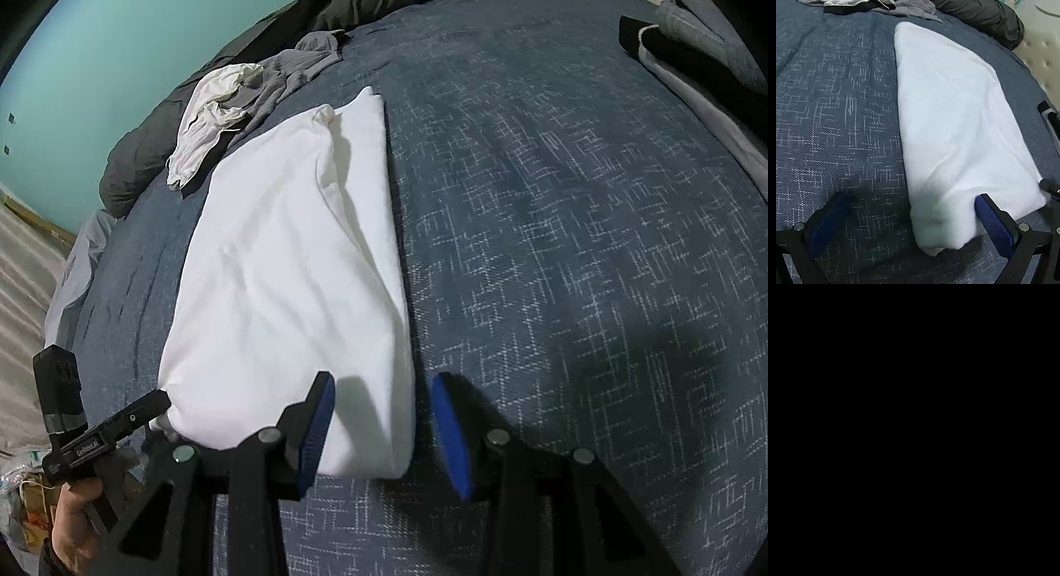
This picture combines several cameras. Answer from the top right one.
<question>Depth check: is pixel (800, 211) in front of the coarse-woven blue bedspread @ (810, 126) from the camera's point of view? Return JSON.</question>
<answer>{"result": true}</answer>
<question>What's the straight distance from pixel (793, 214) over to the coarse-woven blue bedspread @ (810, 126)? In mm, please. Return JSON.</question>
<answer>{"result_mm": 72}</answer>
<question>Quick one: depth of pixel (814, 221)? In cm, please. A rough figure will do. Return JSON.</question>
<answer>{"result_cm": 6}</answer>
